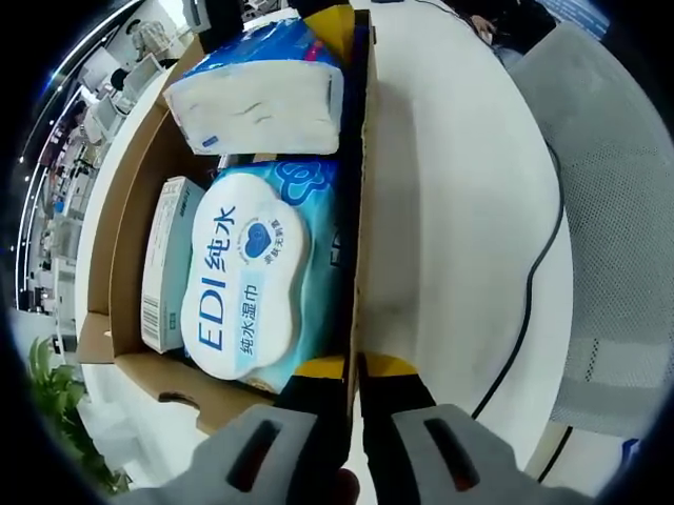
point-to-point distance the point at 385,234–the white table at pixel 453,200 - 2.2 in.
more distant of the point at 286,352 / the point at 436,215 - The point at 436,215.
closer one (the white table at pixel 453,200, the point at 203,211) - The point at 203,211.
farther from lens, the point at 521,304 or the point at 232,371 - The point at 521,304.
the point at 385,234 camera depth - 5.8 in.
